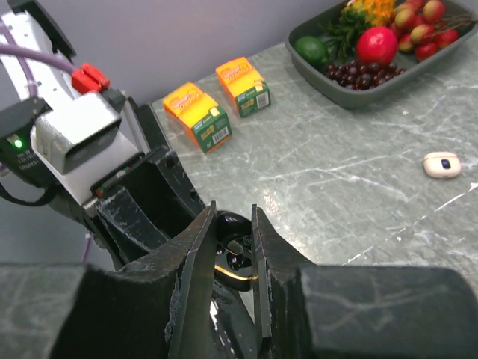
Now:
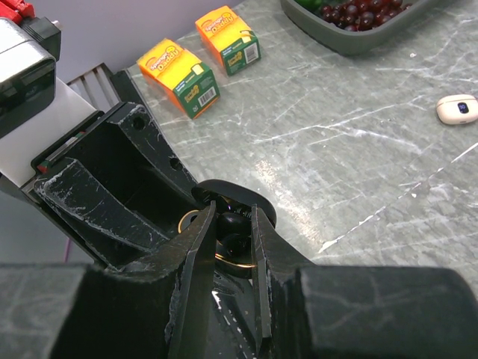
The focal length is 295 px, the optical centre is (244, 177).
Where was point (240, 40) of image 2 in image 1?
[253, 88]
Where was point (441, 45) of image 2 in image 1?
[430, 106]
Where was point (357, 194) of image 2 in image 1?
[348, 233]
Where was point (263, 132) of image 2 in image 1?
[267, 170]
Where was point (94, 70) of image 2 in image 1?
hidden
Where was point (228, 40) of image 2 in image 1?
[243, 88]
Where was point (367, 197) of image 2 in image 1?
[357, 237]
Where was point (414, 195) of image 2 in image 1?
[399, 239]
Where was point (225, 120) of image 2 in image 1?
[234, 157]
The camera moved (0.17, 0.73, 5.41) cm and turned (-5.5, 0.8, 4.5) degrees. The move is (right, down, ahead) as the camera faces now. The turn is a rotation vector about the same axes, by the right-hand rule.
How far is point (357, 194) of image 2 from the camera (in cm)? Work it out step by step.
In image 1: (348, 233)
Lens distortion: small
With the camera's turn undone = (348, 233) rotated by (5.5, -0.8, -4.5) degrees = (345, 196)
Parallax in x = 345 − 357 = -12 px
Pixels from centre = 345 − 244 = 101 px
Depth = (focal length × move right − pixels from centre × move ahead) / parallax = (295 × 0.17 − 101 × 5.41) / (-12) = (50.15 − 546.41) / (-12) = -496.26 / (-12) = 41.4 cm
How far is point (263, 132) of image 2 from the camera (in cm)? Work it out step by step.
In image 1: (267, 170)
Lens distortion: small
With the camera's turn undone = (267, 170) rotated by (5.5, -0.8, -4.5) degrees = (261, 140)
Parallax in y = 140 − 132 = 8 px, too small to triangulate
Depth ≈ 48.6 cm
